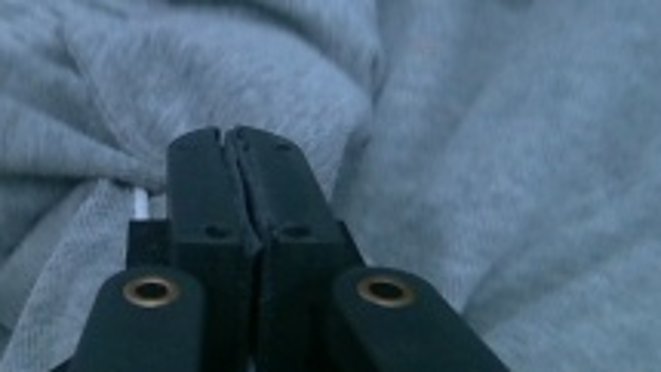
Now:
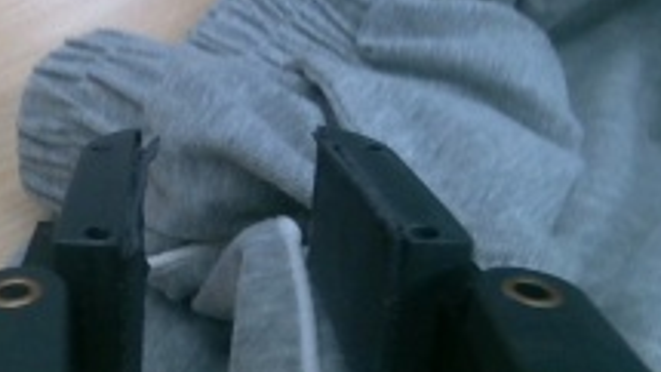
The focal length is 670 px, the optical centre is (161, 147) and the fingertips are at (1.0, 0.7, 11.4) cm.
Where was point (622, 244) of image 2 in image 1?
[441, 139]
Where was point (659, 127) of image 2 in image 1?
out of view
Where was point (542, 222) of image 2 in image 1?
[330, 158]
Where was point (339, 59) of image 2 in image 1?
out of view
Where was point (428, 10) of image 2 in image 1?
out of view
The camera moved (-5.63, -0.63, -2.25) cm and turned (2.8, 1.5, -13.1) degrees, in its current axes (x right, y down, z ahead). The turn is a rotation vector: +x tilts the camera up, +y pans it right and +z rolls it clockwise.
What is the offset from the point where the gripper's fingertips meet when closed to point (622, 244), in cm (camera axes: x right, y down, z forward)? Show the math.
Match in image 1: (441, 139)
Lens distortion: small
Corrected for the turn = (441, 139) rotated by (-2.8, -1.5, 13.1) degrees = (412, 233)
Shift in x = 412 - 622 = -210 px
Pixels from centre = 412 - 161 = 251 px
Depth = (focal length * move right - pixels from centre * move ahead) / shift = (670 * (-5.63) - 251 * (-2.25)) / (-210) = (-3772.1 - (-564.75)) / (-210) = -3207.35 / (-210) = 15.3 cm
Right of the camera = (x - centre x) * depth / focal length = (622 - 161) * 15.3 / 670 = 10.5 cm
Down from the camera = (y - centre y) * depth / focal length = (244 - 147) * 15.3 / 670 = 2.2 cm
From the fingertips = (right, down, depth) - fingertips = (10.5, 2.2, 15.3) - (1.0, 0.7, 11.4) = (9.5, 1.5, 3.9) cm
If I closed now, would that point be between the fingertips? no
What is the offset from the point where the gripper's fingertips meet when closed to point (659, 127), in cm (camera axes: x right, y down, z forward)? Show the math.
Match in image 1: out of view, so can't triangulate
Estimated depth: about 17.5 cm
Right of the camera: about 13.2 cm
Down from the camera: about -0.5 cm
From the fingertips = (right, down, depth) - fingertips = (13.2, -0.5, 17.5) - (1.0, 0.7, 11.4) = (12.2, -1.2, 6.1) cm
If I closed now, would that point be between the fingertips? no
